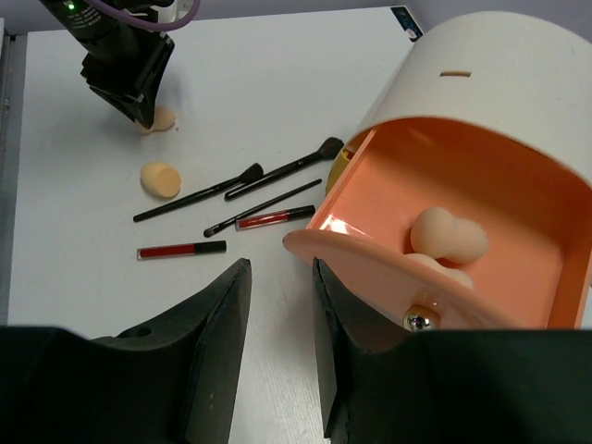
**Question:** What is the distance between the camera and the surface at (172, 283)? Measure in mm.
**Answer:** Depth: 421 mm.

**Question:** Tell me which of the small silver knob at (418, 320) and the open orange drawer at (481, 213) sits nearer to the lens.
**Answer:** The closer one is the small silver knob.

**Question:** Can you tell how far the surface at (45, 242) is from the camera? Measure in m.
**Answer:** Looks like 0.427 m.

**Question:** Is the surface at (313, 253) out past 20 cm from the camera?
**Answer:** Yep.

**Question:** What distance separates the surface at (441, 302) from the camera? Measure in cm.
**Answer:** That's 21.4 cm.

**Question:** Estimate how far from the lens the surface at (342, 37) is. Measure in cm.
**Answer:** 67.1 cm or so.

